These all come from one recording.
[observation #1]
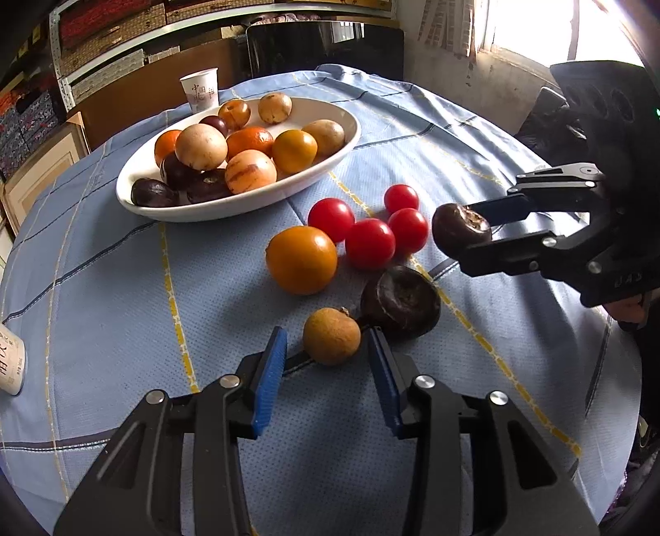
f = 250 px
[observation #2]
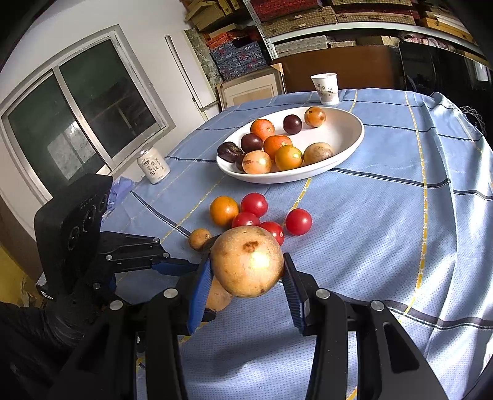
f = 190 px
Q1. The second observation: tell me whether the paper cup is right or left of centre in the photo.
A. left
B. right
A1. B

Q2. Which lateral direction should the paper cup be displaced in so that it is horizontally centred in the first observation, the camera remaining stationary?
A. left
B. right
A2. B

